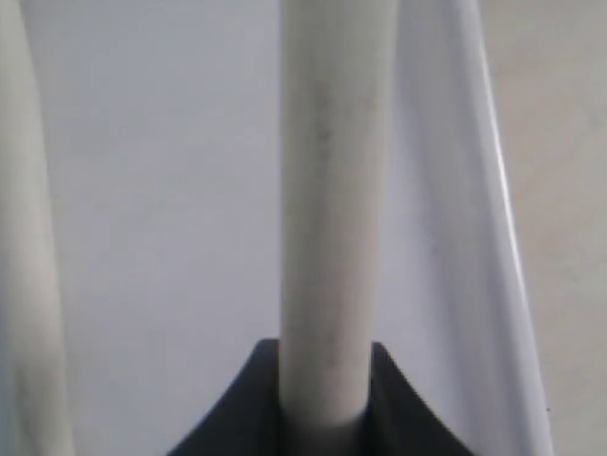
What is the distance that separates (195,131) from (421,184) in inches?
2.58

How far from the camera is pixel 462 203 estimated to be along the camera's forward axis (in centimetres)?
17.1

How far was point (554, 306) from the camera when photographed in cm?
17.8

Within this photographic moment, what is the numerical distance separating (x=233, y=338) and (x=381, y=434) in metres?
0.093

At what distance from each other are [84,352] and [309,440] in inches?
4.00

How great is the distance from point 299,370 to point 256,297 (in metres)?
0.088

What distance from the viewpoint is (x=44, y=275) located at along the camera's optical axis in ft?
0.542

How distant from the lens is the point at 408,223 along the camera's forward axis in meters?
0.172

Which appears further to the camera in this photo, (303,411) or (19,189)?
(19,189)

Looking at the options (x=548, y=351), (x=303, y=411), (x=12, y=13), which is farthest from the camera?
(x=548, y=351)

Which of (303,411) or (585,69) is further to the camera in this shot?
(585,69)

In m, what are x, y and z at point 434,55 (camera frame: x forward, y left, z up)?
(0.166, -0.037, 0.048)

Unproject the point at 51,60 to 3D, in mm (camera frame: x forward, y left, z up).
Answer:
(161, 67, 44)

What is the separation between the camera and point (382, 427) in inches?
3.32

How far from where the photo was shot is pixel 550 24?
0.171 m

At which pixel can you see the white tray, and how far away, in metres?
(500, 264), 0.173 metres

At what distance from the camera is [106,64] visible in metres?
0.162

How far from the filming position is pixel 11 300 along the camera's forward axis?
165 mm
